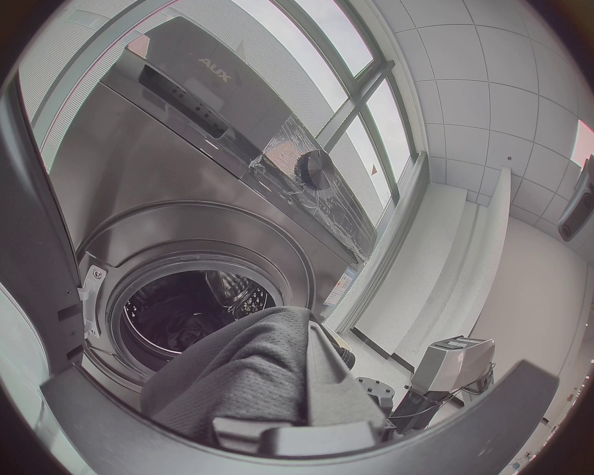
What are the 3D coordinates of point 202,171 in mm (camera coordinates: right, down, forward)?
(-100, -70, 150)

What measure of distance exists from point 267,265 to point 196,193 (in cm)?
14.9

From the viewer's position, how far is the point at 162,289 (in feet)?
1.32

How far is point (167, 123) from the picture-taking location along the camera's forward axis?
0.11m

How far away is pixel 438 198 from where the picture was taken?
6.626 ft

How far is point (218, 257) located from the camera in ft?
0.65

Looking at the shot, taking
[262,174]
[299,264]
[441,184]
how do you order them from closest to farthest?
[262,174]
[299,264]
[441,184]

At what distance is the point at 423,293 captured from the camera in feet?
5.83

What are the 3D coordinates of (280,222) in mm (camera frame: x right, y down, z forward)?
(-24, -22, 230)

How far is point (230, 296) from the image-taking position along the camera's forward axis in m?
0.57

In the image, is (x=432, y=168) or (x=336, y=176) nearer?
(x=336, y=176)

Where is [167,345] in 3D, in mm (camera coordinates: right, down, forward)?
(-303, 255, 271)

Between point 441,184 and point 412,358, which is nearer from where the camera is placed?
point 412,358

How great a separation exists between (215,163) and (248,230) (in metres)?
0.10

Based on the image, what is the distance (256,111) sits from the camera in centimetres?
15.4

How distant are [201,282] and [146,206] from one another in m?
0.42

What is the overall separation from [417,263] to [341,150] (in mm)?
1866

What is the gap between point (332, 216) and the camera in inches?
10.80

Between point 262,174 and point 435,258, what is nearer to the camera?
point 262,174

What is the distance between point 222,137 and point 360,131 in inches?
58.85

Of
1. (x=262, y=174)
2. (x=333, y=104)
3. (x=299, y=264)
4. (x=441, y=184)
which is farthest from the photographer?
(x=441, y=184)

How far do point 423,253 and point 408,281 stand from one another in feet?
1.50

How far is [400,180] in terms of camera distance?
6.373 ft
